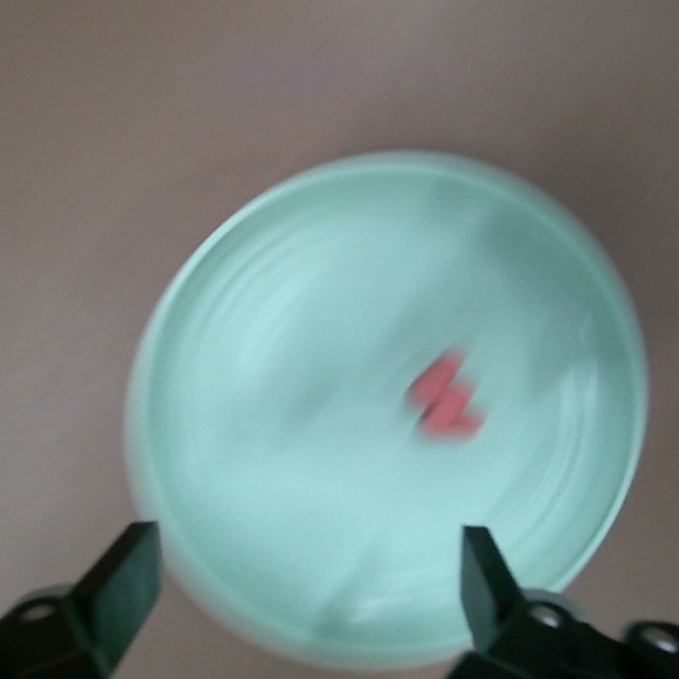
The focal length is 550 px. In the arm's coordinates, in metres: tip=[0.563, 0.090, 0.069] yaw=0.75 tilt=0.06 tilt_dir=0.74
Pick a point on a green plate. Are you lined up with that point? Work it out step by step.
Green plate: at (310, 509)
Where the gripper would land: (312, 464)
Gap right in the picture: about -0.001 m
Gap up in the picture: about -0.019 m
Picture right, in the arm's axes = (cos(yaw), sin(yaw)) = (cos(0.75), sin(0.75)) = (0.732, 0.682)
Picture up, in the arm's axes = (-sin(yaw), cos(yaw)) = (-0.682, 0.732)
Move = gap right * picture right + gap up * picture up = -0.001 * (0.732, 0.682) + (-0.019) * (-0.682, 0.732) = (0.012, -0.015) m
Target = tip + move = (0.563, 0.090) + (0.012, -0.015) = (0.575, 0.075) m
Distance to move = sqrt(0.012^2 + (-0.015)^2) = 0.019 m
Lined up (within 0.02 m)? 0.019 < 0.02, so yes
